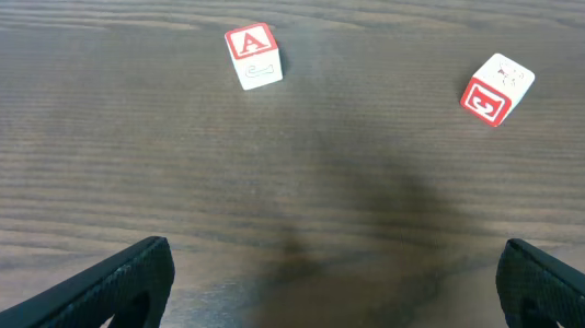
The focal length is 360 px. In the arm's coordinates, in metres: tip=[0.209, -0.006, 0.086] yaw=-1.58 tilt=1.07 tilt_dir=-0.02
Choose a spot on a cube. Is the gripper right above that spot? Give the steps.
Cube: pixel (501, 82)
Spot straight below the gripper: (327, 312)
Gap right in the picture ≈ 0.107 m
Gap up in the picture ≈ 0.125 m
Picture right, in the arm's axes = (cos(yaw), sin(yaw)) = (cos(-1.58), sin(-1.58)) = (-0.009, -1.000)
Picture up, in the arm's axes = (-sin(yaw), cos(yaw)) = (1.000, -0.009)
Move = gap right · picture right + gap up · picture up = 0.107 · (-0.009, -1.000) + 0.125 · (1.000, -0.009) = (0.124, -0.108) m
New position = tip + move = (0.209, -0.006) + (0.124, -0.108) = (0.333, -0.114) m
Length of the move = √(0.124² + (-0.108)²) = 0.164 m
Lined up (within 0.02 m)? 0.164 ≥ 0.02, so no
